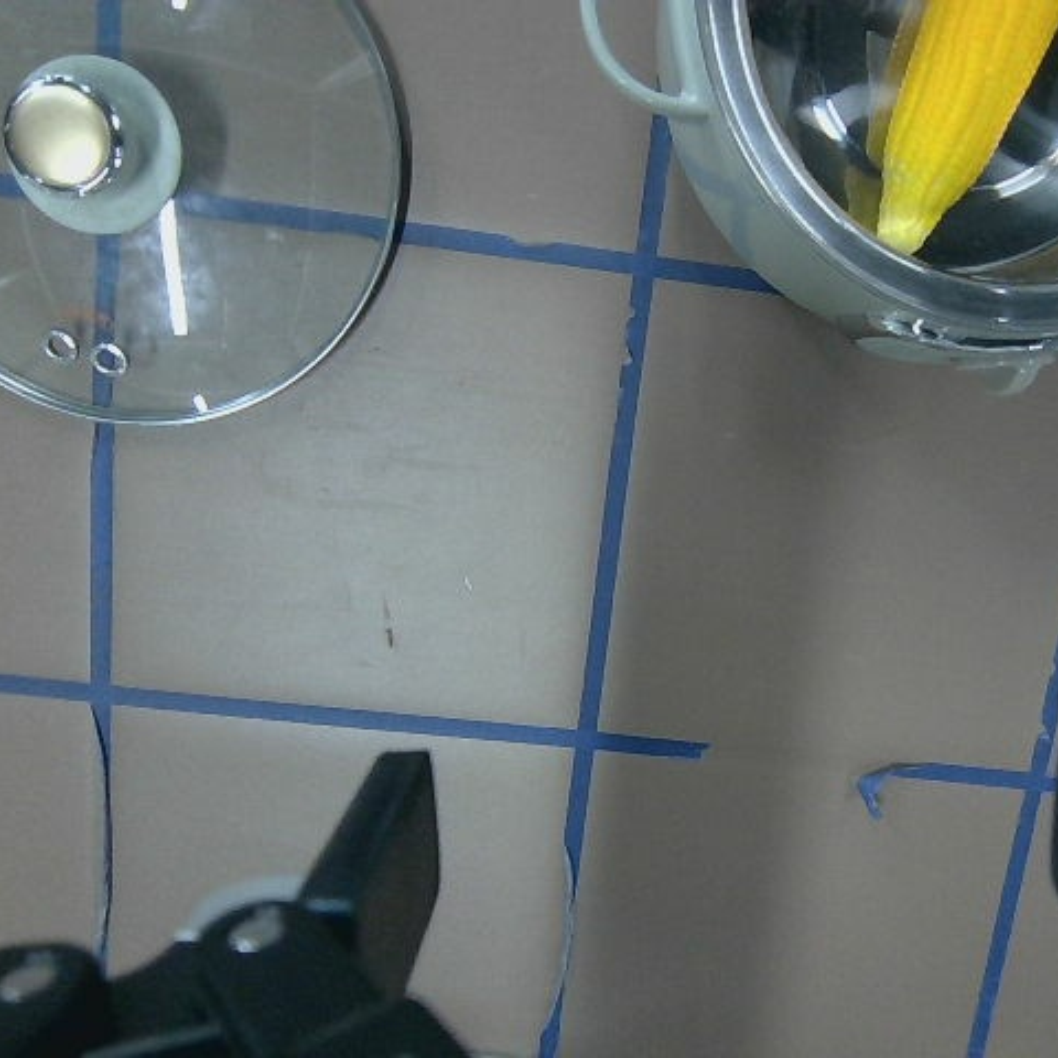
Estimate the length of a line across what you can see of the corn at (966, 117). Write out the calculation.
True size ≈ 4.3 cm
Edges: (904, 86), (1002, 135)
Apparent size = √((1002 − 904)² + (135 − 86)²) = 110 px
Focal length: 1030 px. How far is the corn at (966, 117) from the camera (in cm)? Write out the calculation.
Depth = focal length × true size ÷ apparent size = 1030 × 4.3 ÷ 110 = 40.3 cm
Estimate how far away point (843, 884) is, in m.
0.549
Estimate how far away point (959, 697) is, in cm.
53.0
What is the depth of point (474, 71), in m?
0.455
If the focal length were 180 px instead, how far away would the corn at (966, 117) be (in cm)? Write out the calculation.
Depth = focal length × true size ÷ apparent size = 180 × 4.3 ÷ 110 = 7.0 cm
